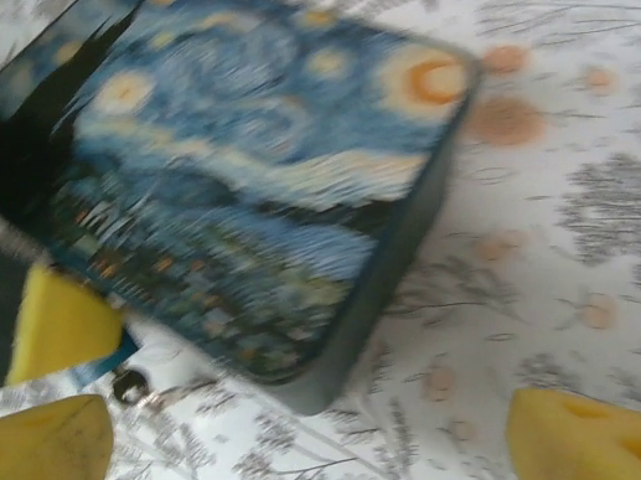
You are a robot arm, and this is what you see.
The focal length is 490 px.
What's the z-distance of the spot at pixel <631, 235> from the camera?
20.7 centimeters.
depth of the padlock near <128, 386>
20.1 centimeters.
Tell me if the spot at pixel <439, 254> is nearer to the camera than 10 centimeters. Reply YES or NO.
NO.
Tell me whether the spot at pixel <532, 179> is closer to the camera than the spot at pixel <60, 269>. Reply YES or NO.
NO.
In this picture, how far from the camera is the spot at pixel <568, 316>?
19.8 centimeters.
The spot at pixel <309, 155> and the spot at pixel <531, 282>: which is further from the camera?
The spot at pixel <531, 282>.
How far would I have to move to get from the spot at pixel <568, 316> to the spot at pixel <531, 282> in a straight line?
1.9 centimeters.
